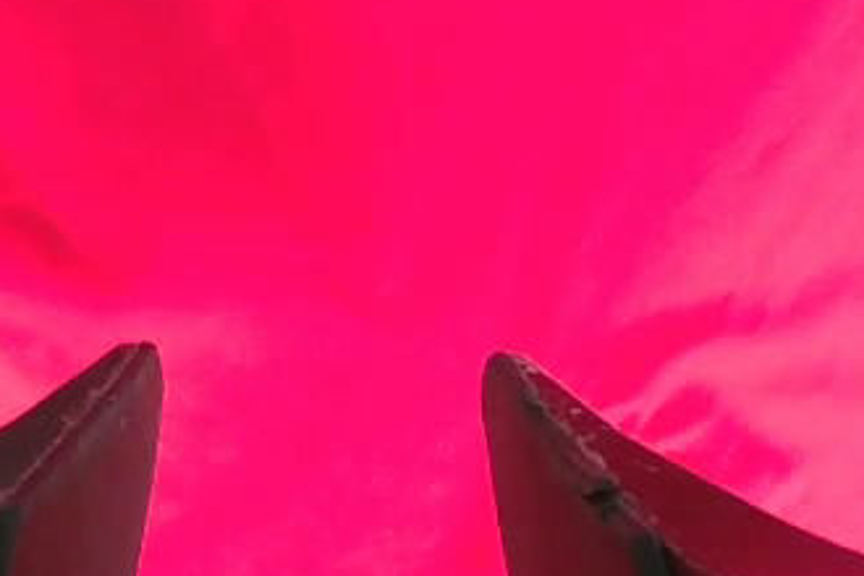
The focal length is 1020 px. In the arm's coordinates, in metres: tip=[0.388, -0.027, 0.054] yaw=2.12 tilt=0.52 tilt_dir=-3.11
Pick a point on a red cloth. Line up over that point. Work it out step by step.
Red cloth: at (339, 3)
Spot straight below the gripper: (260, 257)
Offset right in the picture ~ 0.014 m
Offset up in the picture ~ 0.045 m
Picture right, in the arm's axes = (cos(yaw), sin(yaw)) = (cos(2.12), sin(2.12)) = (-0.522, 0.853)
Picture up, in the arm's axes = (-sin(yaw), cos(yaw)) = (-0.853, -0.522)
Move = offset right * picture right + offset up * picture up = 0.014 * (-0.522, 0.853) + 0.045 * (-0.853, -0.522) = (-0.046, -0.012) m
New position = tip + move = (0.388, -0.027) + (-0.046, -0.012) = (0.342, -0.039) m
Distance to move = sqrt((-0.046)**2 + (-0.012)**2) = 0.048 m
Lined up to begin with (within 0.02 m)? 0.048 >= 0.02, so no
